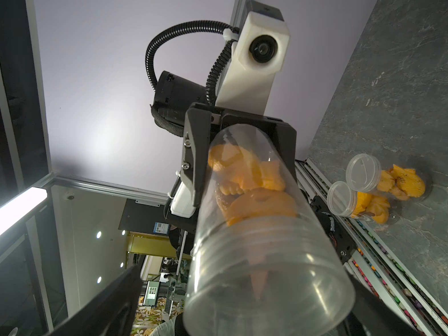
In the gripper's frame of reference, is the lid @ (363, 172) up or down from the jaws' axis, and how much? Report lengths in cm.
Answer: Move 7.0 centimetres down.
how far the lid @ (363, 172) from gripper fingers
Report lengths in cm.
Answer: Around 33.2 centimetres to the lid @ (363, 172).
